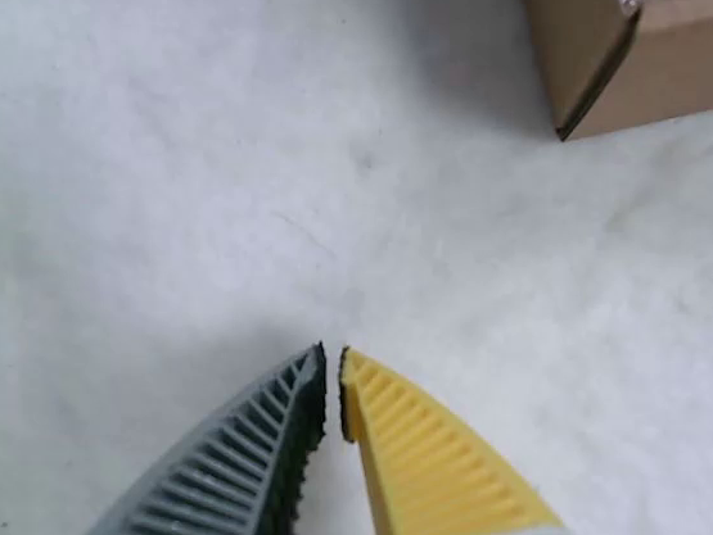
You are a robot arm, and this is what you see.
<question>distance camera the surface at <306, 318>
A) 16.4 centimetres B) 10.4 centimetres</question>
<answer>A)</answer>
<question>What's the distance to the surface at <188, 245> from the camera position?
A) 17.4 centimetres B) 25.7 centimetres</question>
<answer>A)</answer>
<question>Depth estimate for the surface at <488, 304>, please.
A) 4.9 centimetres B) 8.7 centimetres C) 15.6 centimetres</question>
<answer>C)</answer>
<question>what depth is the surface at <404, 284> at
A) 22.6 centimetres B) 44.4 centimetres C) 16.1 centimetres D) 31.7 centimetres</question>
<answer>C)</answer>
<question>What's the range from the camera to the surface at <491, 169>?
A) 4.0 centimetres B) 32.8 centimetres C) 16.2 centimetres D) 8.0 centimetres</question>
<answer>C)</answer>
